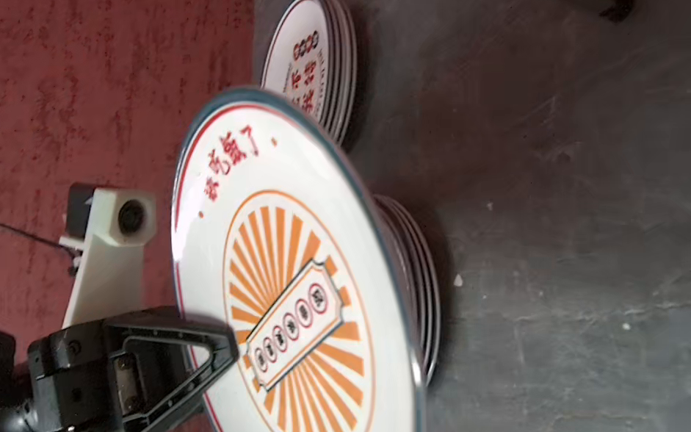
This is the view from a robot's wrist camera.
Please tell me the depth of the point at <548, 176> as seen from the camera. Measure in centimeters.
30.9 cm
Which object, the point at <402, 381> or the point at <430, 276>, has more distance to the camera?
the point at <430, 276>
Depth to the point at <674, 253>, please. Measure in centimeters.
24.5 cm
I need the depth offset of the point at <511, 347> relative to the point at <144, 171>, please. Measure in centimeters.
-46.1 cm
